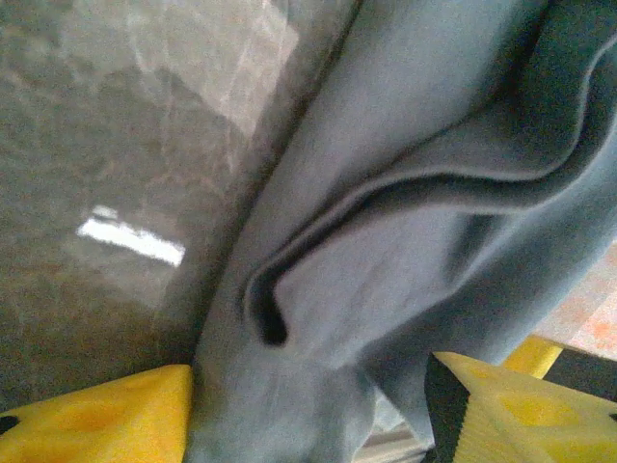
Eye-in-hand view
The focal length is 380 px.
> Measure how far the point at (384, 203) and the point at (388, 141) are from each other.
(A) 15 millimetres
(B) 29 millimetres
(C) 111 millimetres
(D) 57 millimetres
(A) 15 millimetres
> Determine the distance from the point at (108, 394) to the point at (134, 333).
(A) 31 millimetres
(B) 16 millimetres
(B) 16 millimetres
> What's the depth of the point at (570, 69) in this frame?
(A) 45 millimetres
(B) 187 millimetres
(C) 92 millimetres
(C) 92 millimetres
> In this picture, how far from the camera is the point at (384, 41)?
(A) 373 millimetres
(B) 171 millimetres
(C) 816 millimetres
(D) 78 millimetres
(D) 78 millimetres
> What depth would a depth sensor at the camera report for the point at (108, 394)?
(A) 74 millimetres
(B) 50 millimetres
(C) 22 millimetres
(D) 33 millimetres
(A) 74 millimetres
> So how far is the point at (74, 315) from the point at (570, 69)?
(A) 48 millimetres
(B) 206 millimetres
(C) 126 millimetres
(D) 78 millimetres
(C) 126 millimetres
> Tell me how far into the scene the point at (384, 203) sits, measured from the camera.
(A) 262 millimetres
(B) 158 millimetres
(C) 96 millimetres
(C) 96 millimetres
